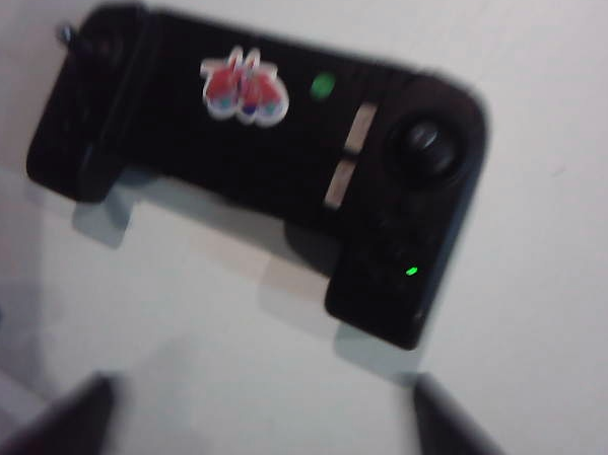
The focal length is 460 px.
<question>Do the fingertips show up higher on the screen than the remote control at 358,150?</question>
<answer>No.</answer>
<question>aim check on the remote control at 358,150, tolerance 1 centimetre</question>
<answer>No.</answer>
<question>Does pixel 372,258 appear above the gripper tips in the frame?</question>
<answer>Yes.</answer>
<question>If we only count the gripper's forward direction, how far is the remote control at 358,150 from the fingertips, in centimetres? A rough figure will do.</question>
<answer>Estimated 10 centimetres.</answer>
